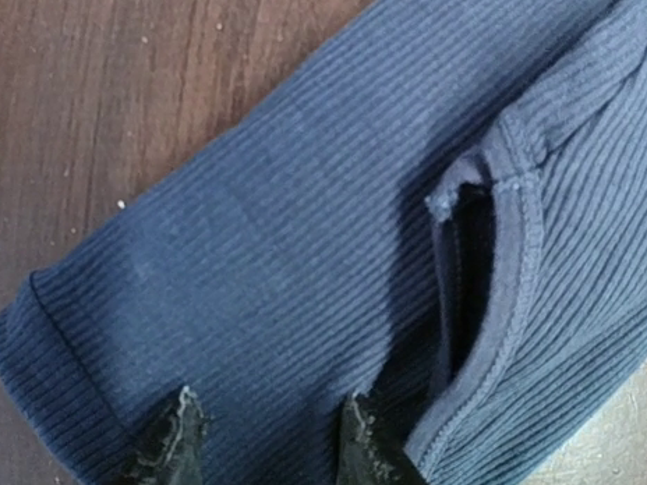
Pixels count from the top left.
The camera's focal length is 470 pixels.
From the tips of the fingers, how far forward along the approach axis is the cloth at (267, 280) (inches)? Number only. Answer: 0.5
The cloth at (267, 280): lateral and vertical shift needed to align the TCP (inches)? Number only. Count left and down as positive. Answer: 0.0, -1.2
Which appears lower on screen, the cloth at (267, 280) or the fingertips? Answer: the fingertips
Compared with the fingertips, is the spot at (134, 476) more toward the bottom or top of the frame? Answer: bottom
